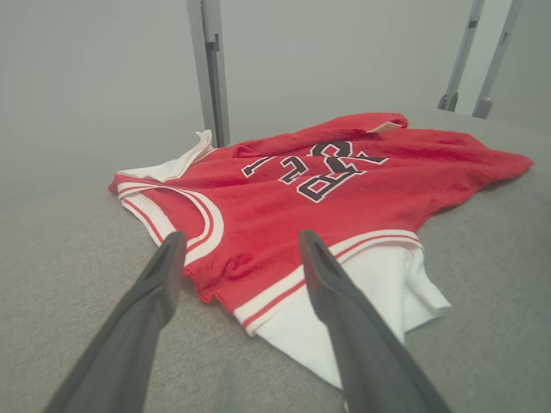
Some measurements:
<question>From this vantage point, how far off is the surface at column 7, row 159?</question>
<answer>approx. 48.6cm</answer>
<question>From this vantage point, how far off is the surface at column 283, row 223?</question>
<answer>approx. 24.6cm</answer>
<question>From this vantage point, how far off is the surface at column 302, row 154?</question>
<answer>approx. 35.9cm</answer>
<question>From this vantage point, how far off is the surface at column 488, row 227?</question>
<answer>approx. 26.4cm</answer>
